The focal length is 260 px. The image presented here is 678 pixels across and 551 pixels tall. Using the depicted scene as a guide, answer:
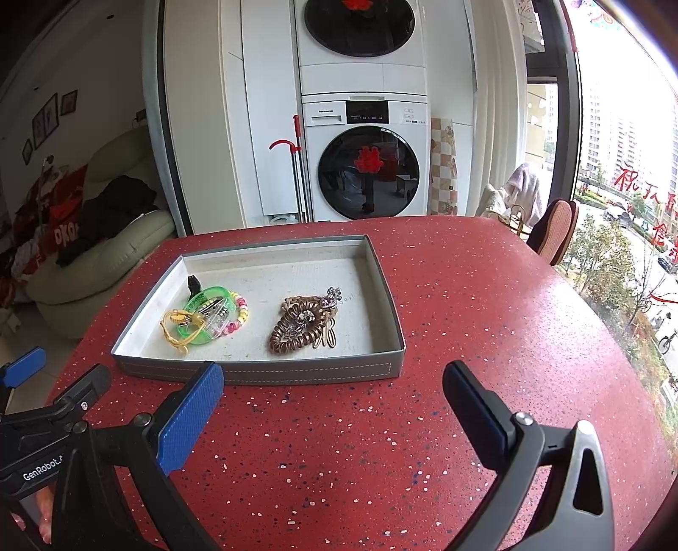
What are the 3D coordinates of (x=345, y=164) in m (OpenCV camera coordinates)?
(0.062, -0.596, 1.138)

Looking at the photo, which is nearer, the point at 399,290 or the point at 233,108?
the point at 399,290

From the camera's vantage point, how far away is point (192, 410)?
0.251 ft

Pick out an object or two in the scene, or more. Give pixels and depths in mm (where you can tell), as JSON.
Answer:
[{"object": "brown coil band", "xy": [300, 329]}, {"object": "table", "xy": [487, 297], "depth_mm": 286}, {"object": "tray", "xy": [262, 371], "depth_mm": 198}, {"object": "yellow cord", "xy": [177, 326]}, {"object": "green bangle", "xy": [203, 316]}, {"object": "bead bracelet", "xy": [241, 316]}]

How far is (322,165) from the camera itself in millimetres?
1143

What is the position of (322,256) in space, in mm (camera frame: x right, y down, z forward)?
(-14, -48, 374)

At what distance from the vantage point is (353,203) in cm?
125.6

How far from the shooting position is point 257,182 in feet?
4.010

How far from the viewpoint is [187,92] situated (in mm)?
673

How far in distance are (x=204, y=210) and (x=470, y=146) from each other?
144.5 centimetres

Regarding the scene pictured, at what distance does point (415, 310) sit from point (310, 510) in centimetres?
22.5

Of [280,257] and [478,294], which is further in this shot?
[280,257]

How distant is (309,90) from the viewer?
3.025ft

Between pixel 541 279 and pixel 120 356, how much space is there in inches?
21.60

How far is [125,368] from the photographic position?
0.203m

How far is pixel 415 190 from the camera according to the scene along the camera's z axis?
3.968 feet

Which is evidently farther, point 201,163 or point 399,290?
point 201,163

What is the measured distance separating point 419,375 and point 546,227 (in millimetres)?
737
